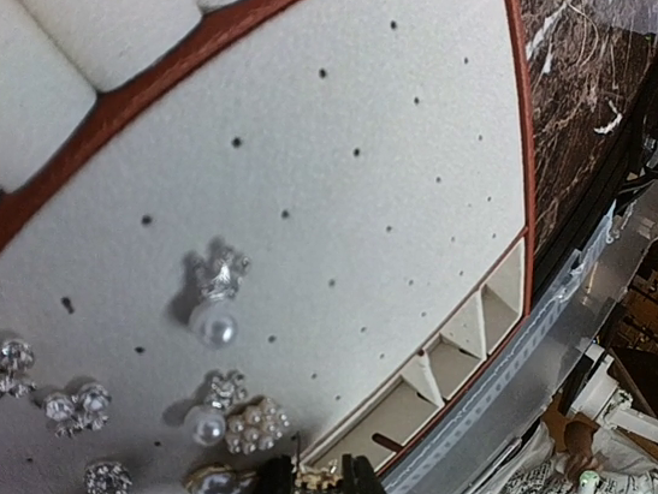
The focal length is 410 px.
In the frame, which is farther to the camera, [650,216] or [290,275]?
[650,216]

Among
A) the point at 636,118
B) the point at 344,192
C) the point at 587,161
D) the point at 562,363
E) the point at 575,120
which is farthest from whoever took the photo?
the point at 562,363

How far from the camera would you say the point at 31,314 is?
4.0 centimetres

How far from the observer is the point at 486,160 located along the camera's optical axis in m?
0.086

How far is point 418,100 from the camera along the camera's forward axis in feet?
0.209

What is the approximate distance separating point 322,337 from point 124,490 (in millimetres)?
50

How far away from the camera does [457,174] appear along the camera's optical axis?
80 mm

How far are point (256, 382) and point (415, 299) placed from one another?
41 millimetres

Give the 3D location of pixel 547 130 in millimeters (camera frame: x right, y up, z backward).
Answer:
(90, 48, -148)

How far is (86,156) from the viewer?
3.8 centimetres

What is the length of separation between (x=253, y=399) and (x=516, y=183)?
83 millimetres

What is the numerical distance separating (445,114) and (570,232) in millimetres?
209

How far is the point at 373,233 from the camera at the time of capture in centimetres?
7.2

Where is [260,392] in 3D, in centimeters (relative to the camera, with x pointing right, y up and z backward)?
(-1.3, -2.7, -7.3)

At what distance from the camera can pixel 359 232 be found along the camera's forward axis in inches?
2.71

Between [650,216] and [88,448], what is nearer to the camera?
[88,448]

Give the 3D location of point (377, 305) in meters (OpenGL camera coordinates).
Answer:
(0.010, -0.012, -0.084)

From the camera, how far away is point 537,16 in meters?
0.112

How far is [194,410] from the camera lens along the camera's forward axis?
64 mm

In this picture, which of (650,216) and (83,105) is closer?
(83,105)

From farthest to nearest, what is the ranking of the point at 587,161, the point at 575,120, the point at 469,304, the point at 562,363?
the point at 562,363 > the point at 587,161 > the point at 575,120 > the point at 469,304

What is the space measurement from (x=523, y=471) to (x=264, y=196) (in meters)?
1.023
